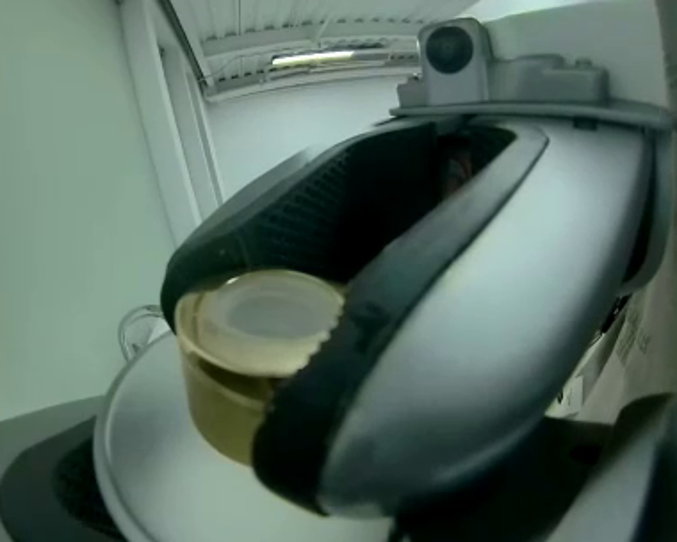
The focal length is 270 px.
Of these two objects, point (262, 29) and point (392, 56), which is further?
point (392, 56)

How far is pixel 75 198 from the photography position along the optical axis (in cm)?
52.1

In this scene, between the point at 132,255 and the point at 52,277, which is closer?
the point at 52,277

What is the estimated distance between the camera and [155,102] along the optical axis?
3.943 ft

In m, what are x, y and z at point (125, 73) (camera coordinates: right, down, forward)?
(-1.127, -1.152, 0.984)

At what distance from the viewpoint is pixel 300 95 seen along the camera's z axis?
4.220 meters

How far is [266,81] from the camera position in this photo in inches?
147.33

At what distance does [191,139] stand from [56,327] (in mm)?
2527

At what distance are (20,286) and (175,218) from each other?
132.8cm

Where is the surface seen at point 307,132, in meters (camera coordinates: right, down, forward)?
(-0.463, -2.471, 4.486)

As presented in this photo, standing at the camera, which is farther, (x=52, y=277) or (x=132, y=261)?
(x=132, y=261)

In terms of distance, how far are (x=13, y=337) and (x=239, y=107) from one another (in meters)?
4.762

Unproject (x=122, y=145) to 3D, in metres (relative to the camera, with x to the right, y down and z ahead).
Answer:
(-0.962, -0.597, 0.896)

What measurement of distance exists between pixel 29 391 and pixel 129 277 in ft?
1.993

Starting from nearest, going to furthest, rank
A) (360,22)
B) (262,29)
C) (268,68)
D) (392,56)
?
(262,29), (360,22), (268,68), (392,56)

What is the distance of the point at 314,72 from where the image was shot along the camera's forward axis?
398.5 cm

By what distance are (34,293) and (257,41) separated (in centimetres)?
368.9

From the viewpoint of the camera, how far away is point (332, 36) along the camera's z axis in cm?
293.4

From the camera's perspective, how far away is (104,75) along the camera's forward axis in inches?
29.17

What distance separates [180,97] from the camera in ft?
6.652

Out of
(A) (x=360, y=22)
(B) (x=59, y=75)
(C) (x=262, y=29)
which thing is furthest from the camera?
(A) (x=360, y=22)

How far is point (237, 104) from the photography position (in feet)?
12.630

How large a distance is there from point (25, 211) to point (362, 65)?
5.359m
